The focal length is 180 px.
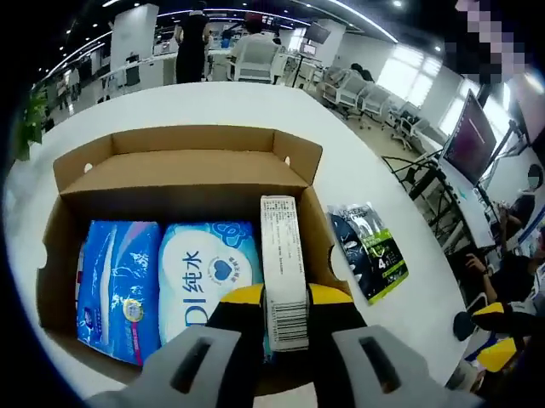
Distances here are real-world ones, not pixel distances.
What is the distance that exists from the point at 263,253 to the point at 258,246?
0.044 metres

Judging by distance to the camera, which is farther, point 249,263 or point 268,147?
point 268,147

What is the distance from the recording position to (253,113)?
43.9 cm

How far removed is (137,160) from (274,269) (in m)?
0.226

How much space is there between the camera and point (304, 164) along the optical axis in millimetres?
180

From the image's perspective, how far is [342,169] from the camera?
0.367 metres

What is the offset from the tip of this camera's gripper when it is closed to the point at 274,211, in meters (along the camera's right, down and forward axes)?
(-0.004, -0.047, 0.014)

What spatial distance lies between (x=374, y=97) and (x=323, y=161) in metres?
3.006

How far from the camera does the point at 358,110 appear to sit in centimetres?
252.9

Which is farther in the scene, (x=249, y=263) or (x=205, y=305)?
(x=249, y=263)

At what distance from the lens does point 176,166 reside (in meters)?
0.167

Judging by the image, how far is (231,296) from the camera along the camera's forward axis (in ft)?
0.297

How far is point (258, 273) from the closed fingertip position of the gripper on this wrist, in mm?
24

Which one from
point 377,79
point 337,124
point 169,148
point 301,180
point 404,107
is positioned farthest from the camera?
point 377,79

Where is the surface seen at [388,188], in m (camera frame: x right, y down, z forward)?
(0.254, -0.045, 0.380)

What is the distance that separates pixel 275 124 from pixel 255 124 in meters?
0.055

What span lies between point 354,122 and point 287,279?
356.4 centimetres

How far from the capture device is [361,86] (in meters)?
2.093

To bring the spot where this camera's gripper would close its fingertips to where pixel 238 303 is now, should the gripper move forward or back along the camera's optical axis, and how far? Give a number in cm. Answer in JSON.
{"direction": "back", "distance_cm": 4.2}

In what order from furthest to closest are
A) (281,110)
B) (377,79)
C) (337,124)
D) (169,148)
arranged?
(377,79)
(337,124)
(281,110)
(169,148)

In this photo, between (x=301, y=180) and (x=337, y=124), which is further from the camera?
(x=337, y=124)

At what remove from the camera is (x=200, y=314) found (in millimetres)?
100

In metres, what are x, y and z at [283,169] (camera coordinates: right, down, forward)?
(0.001, -0.042, 0.197)

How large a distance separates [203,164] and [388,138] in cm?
399.2

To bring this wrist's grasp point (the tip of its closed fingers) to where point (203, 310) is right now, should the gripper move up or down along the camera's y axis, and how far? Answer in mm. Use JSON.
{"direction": "down", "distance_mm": 23}

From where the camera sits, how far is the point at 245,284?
124mm

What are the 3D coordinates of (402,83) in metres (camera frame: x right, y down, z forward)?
(3.032, -3.144, 2.991)
